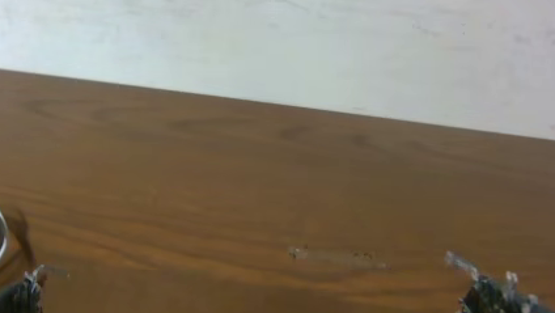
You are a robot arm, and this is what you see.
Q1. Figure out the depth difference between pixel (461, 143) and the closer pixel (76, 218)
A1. 233mm

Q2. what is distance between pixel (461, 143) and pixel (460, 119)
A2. 51mm

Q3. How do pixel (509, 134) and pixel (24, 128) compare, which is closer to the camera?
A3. pixel (24, 128)

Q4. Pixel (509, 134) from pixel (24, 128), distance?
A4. 644mm

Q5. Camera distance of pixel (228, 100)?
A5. 619mm

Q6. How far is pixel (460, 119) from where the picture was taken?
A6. 624mm

